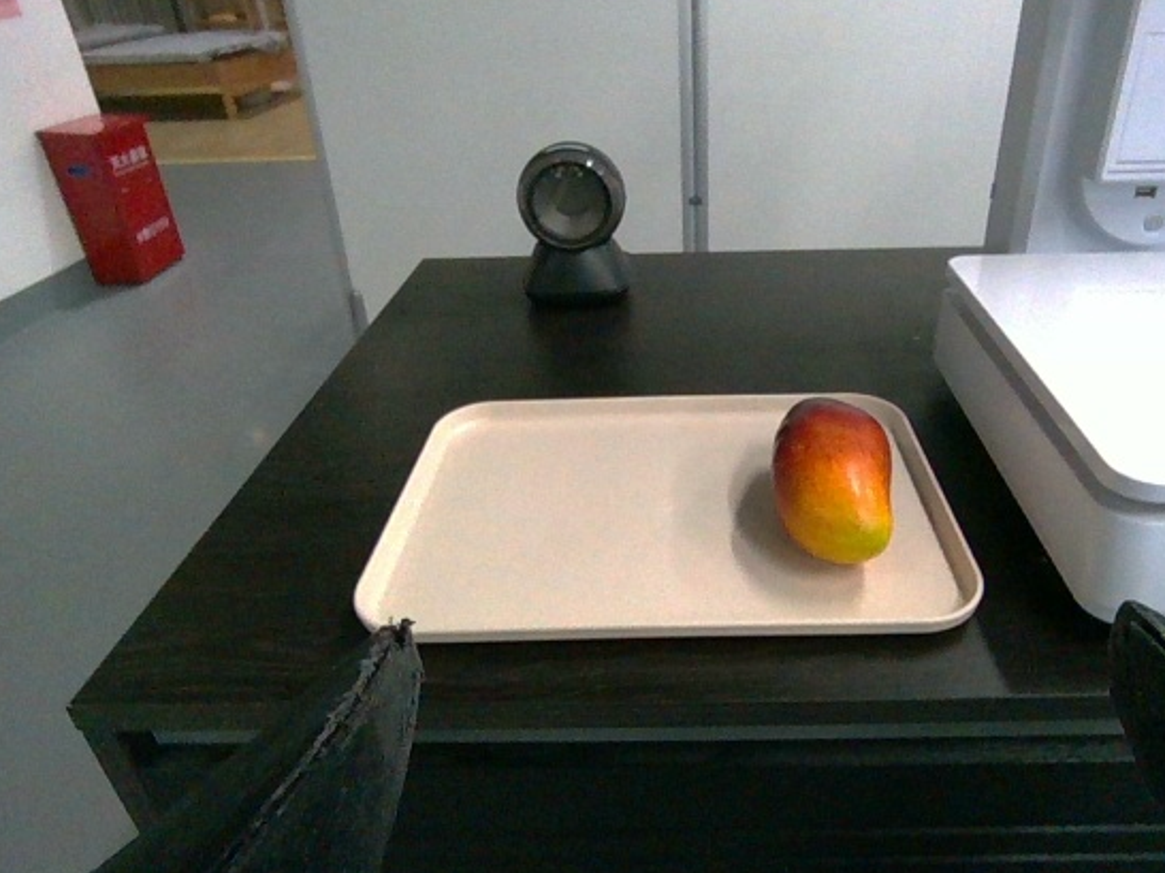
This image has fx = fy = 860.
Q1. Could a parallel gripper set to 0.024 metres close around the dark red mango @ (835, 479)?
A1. No.

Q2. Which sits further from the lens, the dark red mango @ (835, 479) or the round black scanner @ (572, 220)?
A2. The round black scanner.

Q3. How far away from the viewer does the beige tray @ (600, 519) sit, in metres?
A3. Approximately 0.482 metres.

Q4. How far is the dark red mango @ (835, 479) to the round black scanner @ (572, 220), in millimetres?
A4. Approximately 416 millimetres.

